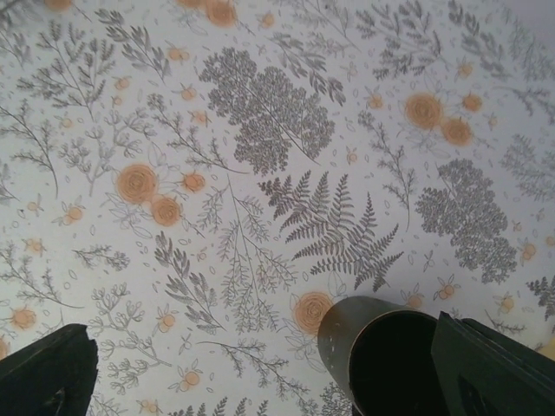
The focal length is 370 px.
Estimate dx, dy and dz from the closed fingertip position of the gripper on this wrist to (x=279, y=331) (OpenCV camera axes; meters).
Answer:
(0.003, 0.083, 0.258)

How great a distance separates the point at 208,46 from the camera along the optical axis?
0.391 meters

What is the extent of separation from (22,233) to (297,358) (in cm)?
29.0

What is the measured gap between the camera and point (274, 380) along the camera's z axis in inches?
13.62

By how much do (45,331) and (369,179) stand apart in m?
0.345

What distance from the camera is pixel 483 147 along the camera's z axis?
1.303ft

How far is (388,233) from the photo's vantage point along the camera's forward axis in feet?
1.232

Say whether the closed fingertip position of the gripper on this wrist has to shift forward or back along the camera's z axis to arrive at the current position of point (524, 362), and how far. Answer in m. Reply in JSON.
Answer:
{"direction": "back", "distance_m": 0.024}

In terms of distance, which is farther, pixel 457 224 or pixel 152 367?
pixel 457 224

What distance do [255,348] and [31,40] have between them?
1.274 ft

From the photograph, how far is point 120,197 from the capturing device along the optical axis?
0.360 meters

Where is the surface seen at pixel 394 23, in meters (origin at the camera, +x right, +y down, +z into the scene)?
(0.127, -0.202, 0.411)

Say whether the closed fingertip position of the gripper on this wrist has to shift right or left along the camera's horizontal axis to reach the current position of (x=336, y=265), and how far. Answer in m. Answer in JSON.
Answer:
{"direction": "right", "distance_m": 0.059}

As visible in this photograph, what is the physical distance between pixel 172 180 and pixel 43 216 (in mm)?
128

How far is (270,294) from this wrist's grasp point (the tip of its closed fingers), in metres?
0.267

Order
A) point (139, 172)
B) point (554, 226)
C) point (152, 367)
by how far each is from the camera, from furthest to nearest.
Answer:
point (554, 226), point (139, 172), point (152, 367)

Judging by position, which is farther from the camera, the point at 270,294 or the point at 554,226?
the point at 554,226

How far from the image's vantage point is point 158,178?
0.366 metres

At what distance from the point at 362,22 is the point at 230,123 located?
0.606 feet

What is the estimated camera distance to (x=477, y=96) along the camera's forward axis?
406 millimetres

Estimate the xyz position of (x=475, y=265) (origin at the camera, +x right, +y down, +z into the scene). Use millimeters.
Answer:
(198, 58, 377)

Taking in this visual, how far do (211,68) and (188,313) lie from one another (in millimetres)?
249

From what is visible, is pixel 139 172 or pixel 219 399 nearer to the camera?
pixel 219 399

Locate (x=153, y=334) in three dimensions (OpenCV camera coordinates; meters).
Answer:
(-0.116, 0.119, 0.344)

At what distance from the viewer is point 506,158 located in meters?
0.397

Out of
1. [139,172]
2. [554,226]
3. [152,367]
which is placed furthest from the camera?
[554,226]

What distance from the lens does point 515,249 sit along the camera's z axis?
0.383 metres
